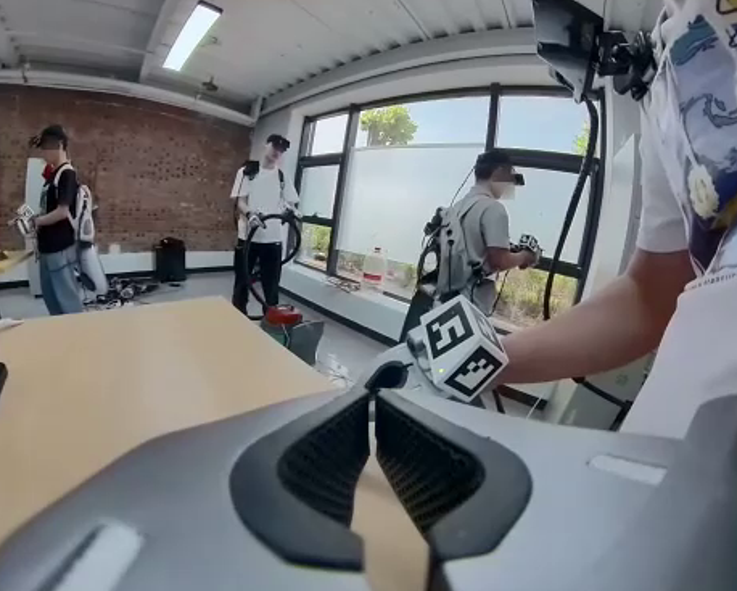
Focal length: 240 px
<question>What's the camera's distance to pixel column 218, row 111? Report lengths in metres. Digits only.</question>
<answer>2.61</answer>
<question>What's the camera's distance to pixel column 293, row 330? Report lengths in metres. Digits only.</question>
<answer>1.56</answer>
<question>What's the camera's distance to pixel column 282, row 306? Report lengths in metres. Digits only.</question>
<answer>1.74</answer>
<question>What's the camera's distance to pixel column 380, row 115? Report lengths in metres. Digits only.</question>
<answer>2.39</answer>
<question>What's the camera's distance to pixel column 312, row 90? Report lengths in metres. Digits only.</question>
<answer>2.41</answer>
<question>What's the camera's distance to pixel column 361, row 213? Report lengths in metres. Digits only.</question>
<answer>2.74</answer>
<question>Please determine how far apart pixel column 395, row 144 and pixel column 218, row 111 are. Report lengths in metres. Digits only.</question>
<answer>2.69</answer>
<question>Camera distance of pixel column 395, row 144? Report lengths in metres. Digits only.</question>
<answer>2.35</answer>
